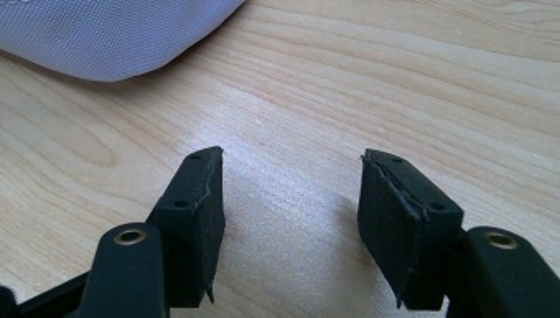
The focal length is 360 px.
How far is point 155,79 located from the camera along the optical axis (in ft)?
0.445

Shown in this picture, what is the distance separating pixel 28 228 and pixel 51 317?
0.058m

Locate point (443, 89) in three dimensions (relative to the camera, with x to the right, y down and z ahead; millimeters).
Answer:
(62, -26, 139)

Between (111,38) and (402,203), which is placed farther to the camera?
(111,38)

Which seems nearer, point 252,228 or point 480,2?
point 252,228

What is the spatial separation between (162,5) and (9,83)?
7.2cm

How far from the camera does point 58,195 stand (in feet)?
0.356

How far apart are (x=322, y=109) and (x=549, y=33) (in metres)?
0.110

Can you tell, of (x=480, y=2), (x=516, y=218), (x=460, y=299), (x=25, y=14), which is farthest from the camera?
(x=480, y=2)

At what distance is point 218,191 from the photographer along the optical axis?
8.7cm

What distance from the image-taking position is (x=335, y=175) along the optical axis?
0.117 m

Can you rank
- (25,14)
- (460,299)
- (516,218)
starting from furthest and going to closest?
(516,218) → (25,14) → (460,299)

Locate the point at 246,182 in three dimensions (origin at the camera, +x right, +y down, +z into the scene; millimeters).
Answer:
(-11, 7, 115)

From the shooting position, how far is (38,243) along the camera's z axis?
0.329ft

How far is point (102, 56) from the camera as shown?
10.6cm

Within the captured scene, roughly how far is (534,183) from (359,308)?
73mm

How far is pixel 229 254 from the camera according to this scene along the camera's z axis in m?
0.102

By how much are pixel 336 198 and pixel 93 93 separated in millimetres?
97

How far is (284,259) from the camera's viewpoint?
102 mm

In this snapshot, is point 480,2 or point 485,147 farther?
point 480,2

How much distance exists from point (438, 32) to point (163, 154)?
12.5cm

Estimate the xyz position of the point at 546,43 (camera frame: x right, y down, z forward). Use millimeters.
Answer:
(111, -48, 156)

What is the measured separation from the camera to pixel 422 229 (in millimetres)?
67
